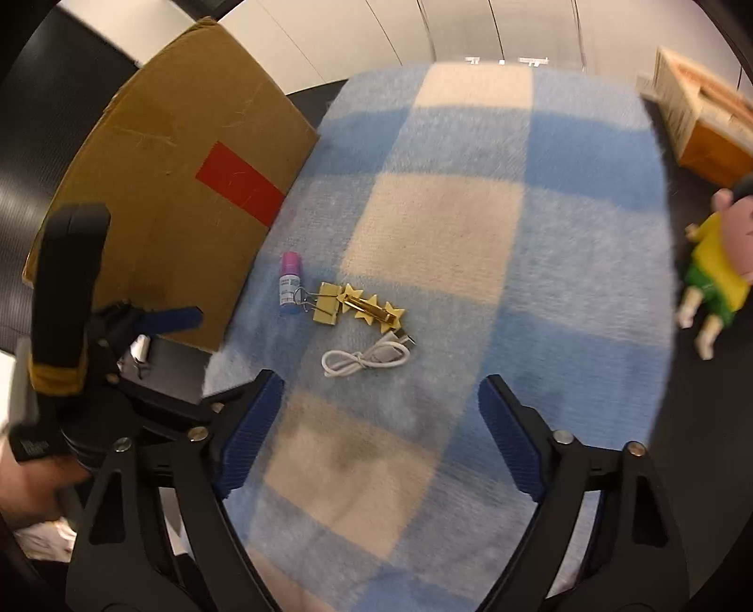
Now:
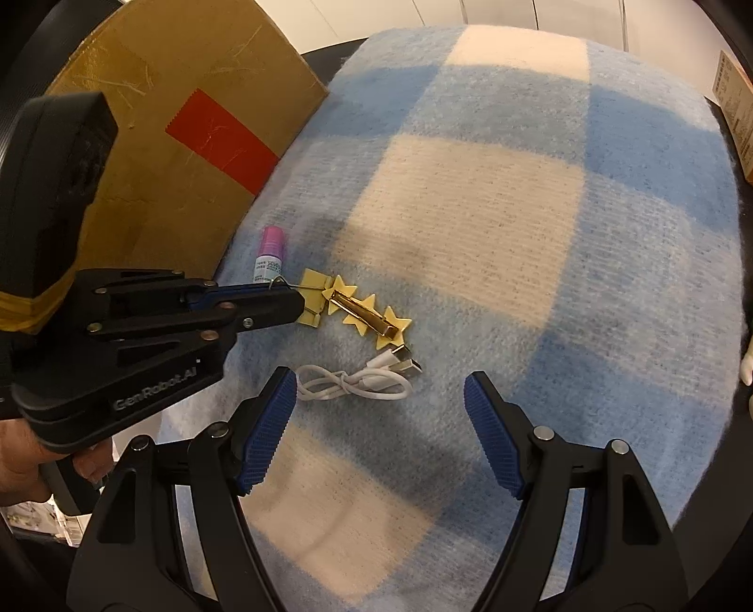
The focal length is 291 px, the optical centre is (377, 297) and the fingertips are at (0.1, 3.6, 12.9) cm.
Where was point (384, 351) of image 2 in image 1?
[387, 333]
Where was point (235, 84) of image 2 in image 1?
[246, 136]
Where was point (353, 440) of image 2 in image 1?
[371, 403]
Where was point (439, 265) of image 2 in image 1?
[420, 269]
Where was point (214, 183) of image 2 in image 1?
[237, 219]
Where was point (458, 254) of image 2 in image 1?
[433, 260]
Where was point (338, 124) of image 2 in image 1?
[332, 165]
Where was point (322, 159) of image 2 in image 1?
[323, 195]
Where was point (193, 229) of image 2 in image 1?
[222, 258]
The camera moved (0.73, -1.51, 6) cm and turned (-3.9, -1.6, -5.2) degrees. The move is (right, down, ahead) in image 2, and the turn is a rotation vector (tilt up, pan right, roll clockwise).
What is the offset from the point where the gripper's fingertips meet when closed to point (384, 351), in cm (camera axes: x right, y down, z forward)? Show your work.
Same point in image 1: (387, 333)
Lens distortion: small
Without the rotation = (387, 333) rotated by (3.9, 1.6, 5.2) degrees = (393, 314)
Parallax in y = 314 - 351 = -37 px
Pixels from centre = 314 - 297 = 17 px
Depth = (focal length × move down - pixels from centre × move ahead) / parallax = (291 × (-1.51) - 17 × 6) / (-37) = (-439.41 - 102) / (-37) = -541.41 / (-37) = 14.6 cm
Right of the camera = (x - centre x) × depth / focal length = (384 - 377) × 14.6 / 291 = 0.4 cm
Down from the camera = (y - centre y) × depth / focal length = (351 - 297) × 14.6 / 291 = 2.7 cm
From the fingertips = (right, down, depth) - fingertips = (0.4, 2.7, 14.6) - (0.1, 3.6, 12.9) = (0.3, -0.9, 1.7) cm
Between the fingers? no
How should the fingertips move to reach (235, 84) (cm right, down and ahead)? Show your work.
Same point in image 1: (246, 136)
Lens distortion: too large to triangulate
Depth by eye ≈ 16.6 cm
Right of the camera ≈ -11.5 cm
Down from the camera ≈ -17.2 cm
From the fingertips = (right, down, depth) - fingertips = (-11.5, -17.2, 16.6) - (0.1, 3.6, 12.9) = (-11.6, -20.8, 3.7) cm
Between the fingers? no
